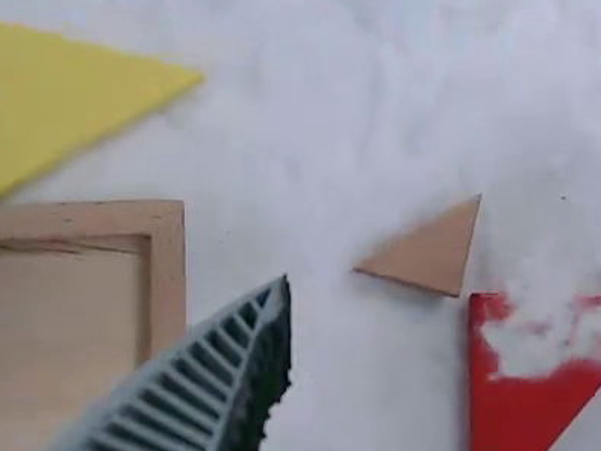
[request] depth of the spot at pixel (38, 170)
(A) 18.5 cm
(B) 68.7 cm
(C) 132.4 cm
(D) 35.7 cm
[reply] A
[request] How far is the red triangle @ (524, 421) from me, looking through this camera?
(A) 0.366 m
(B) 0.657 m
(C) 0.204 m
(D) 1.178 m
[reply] C
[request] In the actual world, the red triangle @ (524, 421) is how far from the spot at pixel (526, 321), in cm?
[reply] 2.9 cm.
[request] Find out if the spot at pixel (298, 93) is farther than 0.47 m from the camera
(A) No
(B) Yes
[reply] A
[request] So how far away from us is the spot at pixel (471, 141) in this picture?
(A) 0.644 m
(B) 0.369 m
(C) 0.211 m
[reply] C
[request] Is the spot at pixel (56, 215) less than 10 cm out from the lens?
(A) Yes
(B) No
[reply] B
